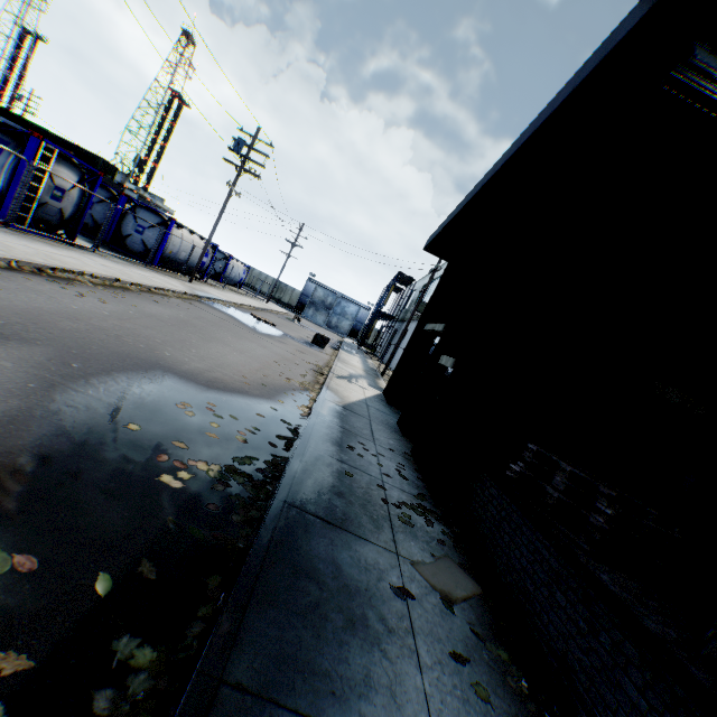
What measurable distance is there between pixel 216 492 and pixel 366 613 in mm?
1917

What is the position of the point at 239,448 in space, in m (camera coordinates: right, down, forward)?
(-1.64, 1.24, 4.94)

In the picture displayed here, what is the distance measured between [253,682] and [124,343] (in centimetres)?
651

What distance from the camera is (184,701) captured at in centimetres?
175

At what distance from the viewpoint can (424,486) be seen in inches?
253

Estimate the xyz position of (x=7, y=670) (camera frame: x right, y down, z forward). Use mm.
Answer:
(-1671, 1485, 1706)

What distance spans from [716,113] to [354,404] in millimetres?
8572

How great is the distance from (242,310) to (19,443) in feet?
66.7

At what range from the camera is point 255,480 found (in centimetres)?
438

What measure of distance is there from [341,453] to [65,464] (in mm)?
3753

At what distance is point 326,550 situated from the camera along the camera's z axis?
338 cm

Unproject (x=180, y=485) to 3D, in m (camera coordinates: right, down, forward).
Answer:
(-1.78, 1.28, 3.60)

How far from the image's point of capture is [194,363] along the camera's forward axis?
7.64 metres

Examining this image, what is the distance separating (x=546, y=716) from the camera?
8.87 ft

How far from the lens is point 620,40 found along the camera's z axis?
3.39 meters

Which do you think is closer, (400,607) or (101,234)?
(400,607)

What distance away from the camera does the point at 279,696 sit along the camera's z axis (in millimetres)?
1975

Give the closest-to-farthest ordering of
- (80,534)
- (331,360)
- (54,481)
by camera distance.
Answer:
(80,534), (54,481), (331,360)

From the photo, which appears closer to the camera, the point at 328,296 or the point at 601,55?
the point at 601,55

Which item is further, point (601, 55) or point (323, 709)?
point (601, 55)

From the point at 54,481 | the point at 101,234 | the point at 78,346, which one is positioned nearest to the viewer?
the point at 54,481

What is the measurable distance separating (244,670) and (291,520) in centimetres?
157

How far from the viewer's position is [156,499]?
3.27m
